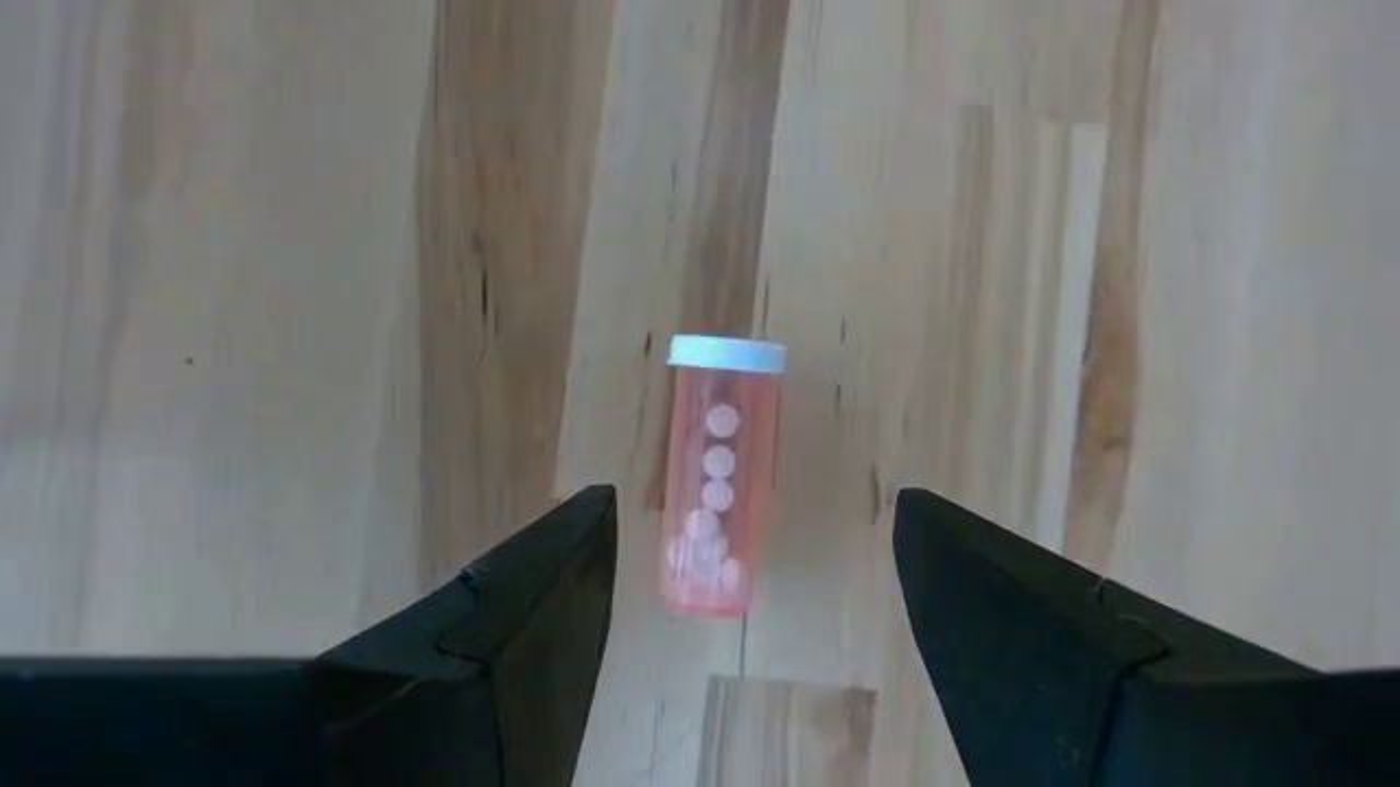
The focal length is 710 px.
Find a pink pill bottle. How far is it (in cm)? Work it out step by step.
Position in the image: (722, 455)
Edges: (667, 473), (772, 479)
Apparent size = √((772 − 667)² + (479 − 473)²) = 105 px
Physical size ≈ 2.7 cm
Depth = focal length × physical size / apparent size = 710 × 2.7 / 105 = 18.3 cm
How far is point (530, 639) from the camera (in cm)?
6.5
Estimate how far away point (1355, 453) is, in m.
0.192
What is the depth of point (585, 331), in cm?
18.0
